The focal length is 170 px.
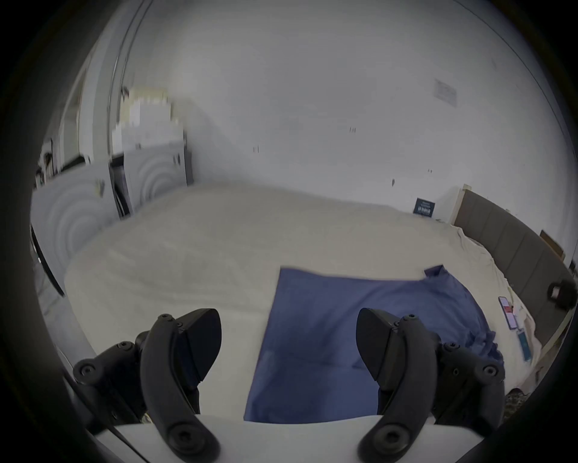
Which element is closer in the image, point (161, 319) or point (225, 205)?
point (161, 319)

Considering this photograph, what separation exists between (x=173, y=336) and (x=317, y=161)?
115.4 cm

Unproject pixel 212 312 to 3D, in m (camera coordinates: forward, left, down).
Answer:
(0.092, 0.047, 0.050)

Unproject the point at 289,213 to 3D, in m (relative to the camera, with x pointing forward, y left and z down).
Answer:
(0.769, 0.002, -0.085)

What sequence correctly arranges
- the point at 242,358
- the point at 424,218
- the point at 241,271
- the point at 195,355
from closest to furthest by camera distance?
the point at 195,355 < the point at 242,358 < the point at 241,271 < the point at 424,218

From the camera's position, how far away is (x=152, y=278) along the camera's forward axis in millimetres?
353

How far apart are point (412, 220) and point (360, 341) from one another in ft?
3.496

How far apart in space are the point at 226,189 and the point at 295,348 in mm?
985

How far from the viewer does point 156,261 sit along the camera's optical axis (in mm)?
406

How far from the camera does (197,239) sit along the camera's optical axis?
52.8cm

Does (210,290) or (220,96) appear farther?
(220,96)

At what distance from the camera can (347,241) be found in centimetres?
59.1

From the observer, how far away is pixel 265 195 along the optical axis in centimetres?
97.3

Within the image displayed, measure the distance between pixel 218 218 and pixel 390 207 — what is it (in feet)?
3.502

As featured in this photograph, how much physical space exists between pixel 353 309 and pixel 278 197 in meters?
0.752

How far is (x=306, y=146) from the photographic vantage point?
1.033 m

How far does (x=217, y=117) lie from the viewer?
3.413 ft

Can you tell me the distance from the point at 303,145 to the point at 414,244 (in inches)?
34.49

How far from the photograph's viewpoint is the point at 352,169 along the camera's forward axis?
102.7 cm

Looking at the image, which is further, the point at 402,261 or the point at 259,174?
the point at 259,174

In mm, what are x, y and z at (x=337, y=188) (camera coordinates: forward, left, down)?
(1108, -325, -298)

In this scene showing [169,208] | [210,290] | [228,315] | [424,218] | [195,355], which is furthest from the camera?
[424,218]

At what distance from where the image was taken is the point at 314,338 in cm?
28.4
